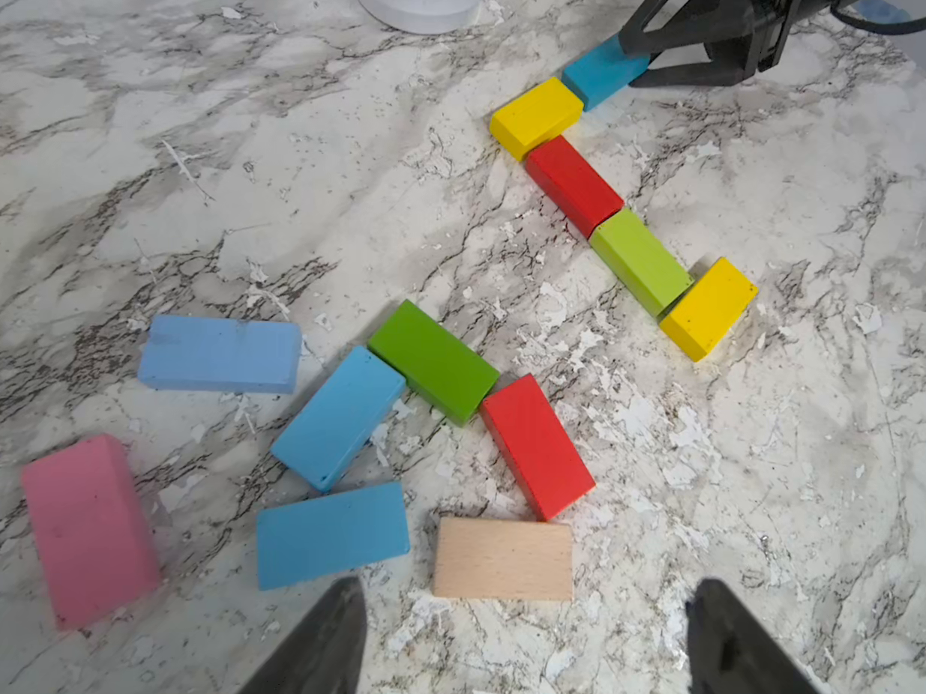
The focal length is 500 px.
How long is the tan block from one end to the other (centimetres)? 6.0cm
